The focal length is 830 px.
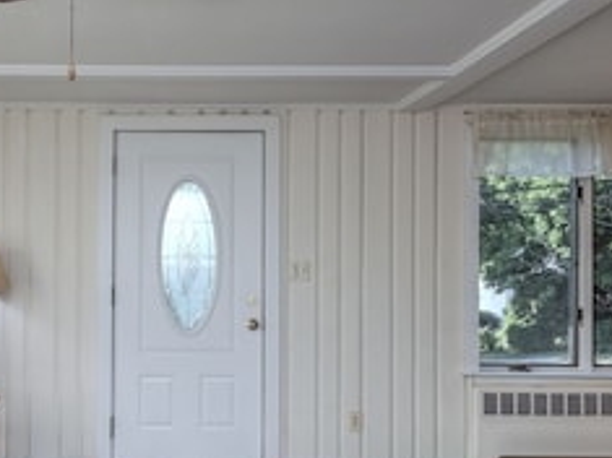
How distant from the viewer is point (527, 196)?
5.52 meters

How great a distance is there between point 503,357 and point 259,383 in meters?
1.56

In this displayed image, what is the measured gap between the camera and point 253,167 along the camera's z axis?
16.8 ft

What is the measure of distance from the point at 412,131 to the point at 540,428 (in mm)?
1954

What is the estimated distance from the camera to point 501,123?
5361mm

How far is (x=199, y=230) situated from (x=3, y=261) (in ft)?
3.96

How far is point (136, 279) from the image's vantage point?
496 cm

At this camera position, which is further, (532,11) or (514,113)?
(514,113)

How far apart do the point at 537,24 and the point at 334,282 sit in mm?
2125

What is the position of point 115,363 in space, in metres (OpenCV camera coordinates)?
(-1.17, 0.82, 4.92)

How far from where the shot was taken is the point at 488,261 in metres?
5.46

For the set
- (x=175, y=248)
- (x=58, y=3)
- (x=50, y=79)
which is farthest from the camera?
(x=175, y=248)

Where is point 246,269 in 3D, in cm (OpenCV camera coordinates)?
(-38, 25, 508)

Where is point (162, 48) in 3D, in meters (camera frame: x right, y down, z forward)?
(-0.68, -0.84, 3.86)

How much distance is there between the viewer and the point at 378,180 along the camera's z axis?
5.24m

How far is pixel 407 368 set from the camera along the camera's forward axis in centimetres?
522

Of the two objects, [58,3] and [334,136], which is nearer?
[58,3]

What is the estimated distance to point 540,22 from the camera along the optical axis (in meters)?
3.50

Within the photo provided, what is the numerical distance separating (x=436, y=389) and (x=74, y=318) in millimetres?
2255

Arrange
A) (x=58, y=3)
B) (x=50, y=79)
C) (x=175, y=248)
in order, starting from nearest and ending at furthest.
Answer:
(x=58, y=3)
(x=50, y=79)
(x=175, y=248)

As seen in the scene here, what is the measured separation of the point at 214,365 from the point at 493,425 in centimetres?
171

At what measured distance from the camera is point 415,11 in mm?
3464

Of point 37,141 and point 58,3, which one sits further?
point 37,141
